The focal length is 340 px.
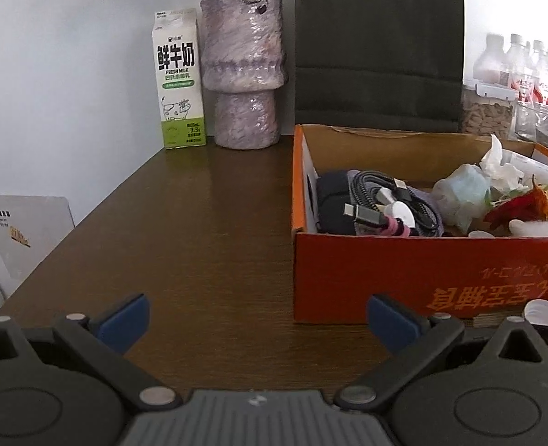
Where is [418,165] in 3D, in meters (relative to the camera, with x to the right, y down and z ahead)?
(0.175, -0.068, 0.382)

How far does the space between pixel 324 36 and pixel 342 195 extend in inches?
10.58

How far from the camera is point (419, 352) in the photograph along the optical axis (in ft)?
0.24

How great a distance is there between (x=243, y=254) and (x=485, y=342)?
0.23m

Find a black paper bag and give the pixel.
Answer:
(378, 37)

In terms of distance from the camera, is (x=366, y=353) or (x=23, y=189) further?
(x=23, y=189)

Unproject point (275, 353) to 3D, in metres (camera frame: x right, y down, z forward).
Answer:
(0.001, 0.080, 0.199)

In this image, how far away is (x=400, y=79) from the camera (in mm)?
443

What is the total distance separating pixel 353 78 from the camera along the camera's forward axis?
1.494ft

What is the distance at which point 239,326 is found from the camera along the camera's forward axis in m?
0.22

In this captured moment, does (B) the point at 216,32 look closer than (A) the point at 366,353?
No

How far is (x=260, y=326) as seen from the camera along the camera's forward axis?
21.9cm

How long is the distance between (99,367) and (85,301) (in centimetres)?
20.2

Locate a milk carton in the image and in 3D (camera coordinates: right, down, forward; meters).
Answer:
(178, 78), at (-0.151, -0.228, 0.493)

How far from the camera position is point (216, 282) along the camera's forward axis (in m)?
0.26

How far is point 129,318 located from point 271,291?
0.14 m

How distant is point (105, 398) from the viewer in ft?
0.17

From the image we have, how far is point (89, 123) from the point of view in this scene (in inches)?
25.54

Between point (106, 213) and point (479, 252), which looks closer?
point (479, 252)
